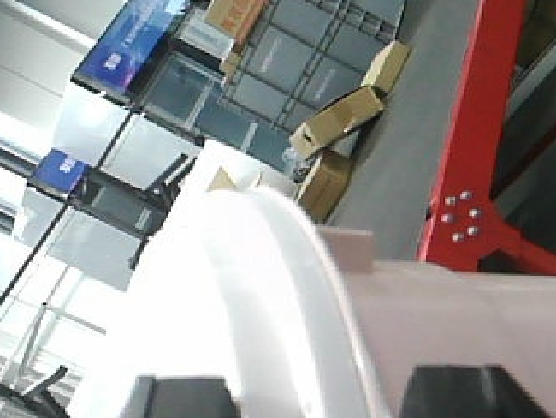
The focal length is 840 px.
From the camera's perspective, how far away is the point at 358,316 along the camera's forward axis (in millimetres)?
132

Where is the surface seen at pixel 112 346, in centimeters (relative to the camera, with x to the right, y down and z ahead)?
(-3.5, 3.0, 18.3)

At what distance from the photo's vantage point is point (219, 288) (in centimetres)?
13.6

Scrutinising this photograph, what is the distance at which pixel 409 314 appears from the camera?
0.459ft

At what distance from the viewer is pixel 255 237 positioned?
0.472 feet

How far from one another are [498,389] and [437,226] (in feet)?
3.541

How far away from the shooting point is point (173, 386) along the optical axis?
0.104 m

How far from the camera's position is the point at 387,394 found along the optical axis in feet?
0.394

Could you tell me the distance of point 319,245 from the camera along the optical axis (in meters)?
0.144

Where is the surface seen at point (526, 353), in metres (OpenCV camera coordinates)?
(0.044, 0.026, 0.148)

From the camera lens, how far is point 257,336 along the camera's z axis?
125 millimetres

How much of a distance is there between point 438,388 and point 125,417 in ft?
0.123

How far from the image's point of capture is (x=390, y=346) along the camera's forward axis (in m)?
0.131

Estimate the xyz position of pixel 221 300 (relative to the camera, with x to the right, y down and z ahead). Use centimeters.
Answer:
(-0.9, 1.4, 13.3)

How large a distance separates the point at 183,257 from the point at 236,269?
0.020 metres
